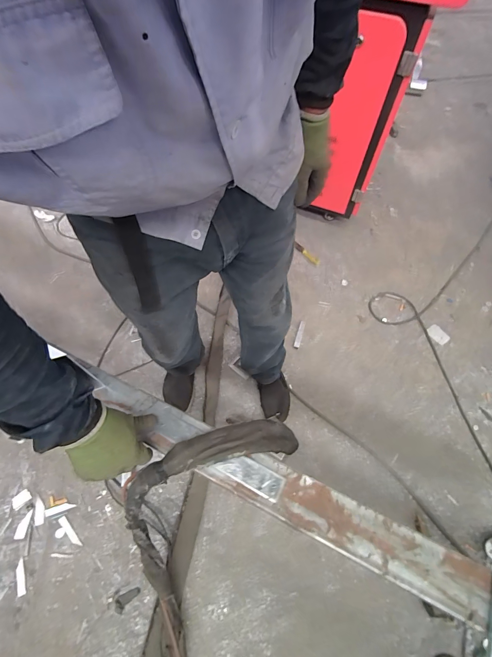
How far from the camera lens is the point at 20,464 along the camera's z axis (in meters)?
1.001

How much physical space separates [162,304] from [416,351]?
1.015m

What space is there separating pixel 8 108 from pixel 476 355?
1.489 metres

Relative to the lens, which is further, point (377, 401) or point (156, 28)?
point (377, 401)

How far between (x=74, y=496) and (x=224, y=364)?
24.41 inches

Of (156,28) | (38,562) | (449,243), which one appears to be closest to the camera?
(156,28)

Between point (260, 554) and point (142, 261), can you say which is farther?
point (260, 554)

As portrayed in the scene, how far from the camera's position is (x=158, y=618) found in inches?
31.54

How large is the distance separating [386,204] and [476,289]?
0.589 meters

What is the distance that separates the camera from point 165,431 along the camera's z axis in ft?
1.831

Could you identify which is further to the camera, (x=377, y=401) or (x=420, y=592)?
(x=377, y=401)

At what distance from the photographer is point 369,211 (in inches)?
61.75

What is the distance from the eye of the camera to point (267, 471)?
525mm

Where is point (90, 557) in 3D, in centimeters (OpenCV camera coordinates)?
(-43.7, 64.2, 87.0)

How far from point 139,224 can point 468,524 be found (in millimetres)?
1176

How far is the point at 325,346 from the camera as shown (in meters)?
1.205

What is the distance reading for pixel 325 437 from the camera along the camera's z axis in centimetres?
102.6

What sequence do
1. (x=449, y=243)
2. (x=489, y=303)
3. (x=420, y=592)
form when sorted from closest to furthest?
(x=420, y=592), (x=489, y=303), (x=449, y=243)

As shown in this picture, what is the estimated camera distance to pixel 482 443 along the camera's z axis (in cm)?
101.5

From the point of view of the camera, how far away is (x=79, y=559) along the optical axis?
86.4 cm

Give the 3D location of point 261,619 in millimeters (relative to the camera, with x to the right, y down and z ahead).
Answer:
(41, 753, 804)

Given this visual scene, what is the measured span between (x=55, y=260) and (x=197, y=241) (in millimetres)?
1217

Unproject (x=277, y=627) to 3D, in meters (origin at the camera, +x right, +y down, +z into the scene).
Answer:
(0.081, 0.768, 0.797)
